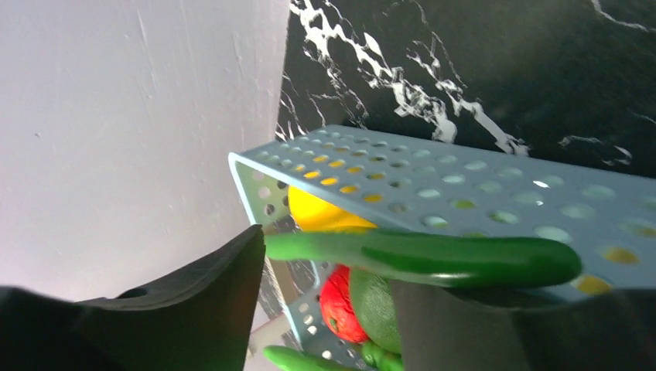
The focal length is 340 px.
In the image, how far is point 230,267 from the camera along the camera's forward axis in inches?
3.78

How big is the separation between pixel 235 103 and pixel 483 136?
228 mm

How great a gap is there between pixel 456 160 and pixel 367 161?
4.3 centimetres

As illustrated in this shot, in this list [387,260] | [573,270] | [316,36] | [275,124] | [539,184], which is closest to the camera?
[573,270]

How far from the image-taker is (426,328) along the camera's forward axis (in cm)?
8.7

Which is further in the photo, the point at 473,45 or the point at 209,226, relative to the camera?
the point at 209,226

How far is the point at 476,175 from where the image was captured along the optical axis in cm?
14.0

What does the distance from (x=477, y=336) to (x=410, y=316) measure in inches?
1.88

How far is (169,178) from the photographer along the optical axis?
0.335m

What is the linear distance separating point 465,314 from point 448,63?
0.133 meters

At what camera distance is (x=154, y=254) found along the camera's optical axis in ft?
1.395

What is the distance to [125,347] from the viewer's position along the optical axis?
5.2cm

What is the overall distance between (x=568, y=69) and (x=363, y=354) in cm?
22.4

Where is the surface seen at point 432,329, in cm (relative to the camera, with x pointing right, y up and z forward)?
(2.6, -3.5, 8.3)

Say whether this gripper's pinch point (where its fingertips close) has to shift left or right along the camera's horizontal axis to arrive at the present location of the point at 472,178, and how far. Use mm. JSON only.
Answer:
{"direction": "right", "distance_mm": 61}

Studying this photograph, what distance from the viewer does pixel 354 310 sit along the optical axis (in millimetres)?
219

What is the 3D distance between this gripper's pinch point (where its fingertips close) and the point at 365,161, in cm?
4.5

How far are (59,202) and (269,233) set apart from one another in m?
0.183

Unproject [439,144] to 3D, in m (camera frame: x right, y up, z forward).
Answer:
(0.059, 0.023, 0.178)

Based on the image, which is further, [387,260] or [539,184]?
[539,184]

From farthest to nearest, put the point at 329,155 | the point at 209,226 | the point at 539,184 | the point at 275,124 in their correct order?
1. the point at 209,226
2. the point at 275,124
3. the point at 329,155
4. the point at 539,184

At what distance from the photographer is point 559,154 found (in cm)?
13.8

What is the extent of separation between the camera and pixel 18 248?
29.0 centimetres

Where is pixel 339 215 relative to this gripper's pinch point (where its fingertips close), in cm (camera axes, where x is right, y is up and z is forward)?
(0.8, 0.4, 3.7)

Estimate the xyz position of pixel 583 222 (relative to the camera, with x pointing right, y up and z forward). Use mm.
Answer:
(78, -10, 102)

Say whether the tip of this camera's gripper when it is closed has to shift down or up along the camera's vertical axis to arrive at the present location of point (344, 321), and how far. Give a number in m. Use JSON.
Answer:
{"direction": "down", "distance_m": 0.081}

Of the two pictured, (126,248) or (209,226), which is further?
(209,226)
